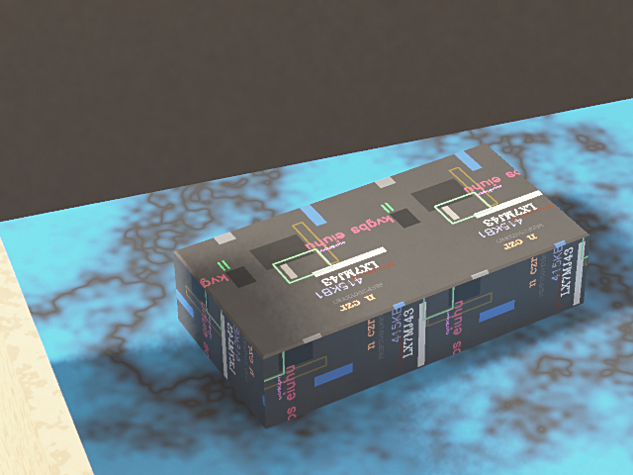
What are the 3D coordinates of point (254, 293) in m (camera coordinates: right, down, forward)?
(-0.021, 0.019, 0.639)

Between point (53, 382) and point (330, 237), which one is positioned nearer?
point (53, 382)

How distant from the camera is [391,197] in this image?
683 mm

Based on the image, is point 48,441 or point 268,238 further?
point 268,238

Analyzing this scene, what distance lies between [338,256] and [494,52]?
1.411 ft

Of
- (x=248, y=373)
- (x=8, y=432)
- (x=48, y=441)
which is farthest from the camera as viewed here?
(x=248, y=373)

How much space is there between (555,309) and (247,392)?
4.74 inches

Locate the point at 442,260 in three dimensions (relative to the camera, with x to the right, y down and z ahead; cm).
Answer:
(4.4, 0.8, 65.2)

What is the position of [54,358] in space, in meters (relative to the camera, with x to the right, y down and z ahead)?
(-0.093, 0.043, 0.664)

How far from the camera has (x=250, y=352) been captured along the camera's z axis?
0.621 meters

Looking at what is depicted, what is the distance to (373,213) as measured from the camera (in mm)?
675

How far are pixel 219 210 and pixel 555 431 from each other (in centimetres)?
17.5

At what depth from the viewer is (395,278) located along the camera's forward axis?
645mm

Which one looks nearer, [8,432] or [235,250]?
[8,432]

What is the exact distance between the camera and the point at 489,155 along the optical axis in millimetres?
703

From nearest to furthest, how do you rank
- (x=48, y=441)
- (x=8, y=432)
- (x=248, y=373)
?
(x=48, y=441), (x=8, y=432), (x=248, y=373)

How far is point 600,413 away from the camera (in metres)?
0.637

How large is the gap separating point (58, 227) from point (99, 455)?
13.1cm

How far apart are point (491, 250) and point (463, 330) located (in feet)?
0.097

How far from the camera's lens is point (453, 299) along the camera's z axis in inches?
25.40

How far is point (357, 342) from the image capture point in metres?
0.632

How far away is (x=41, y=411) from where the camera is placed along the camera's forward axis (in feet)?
1.526

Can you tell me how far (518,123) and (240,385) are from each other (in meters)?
0.203
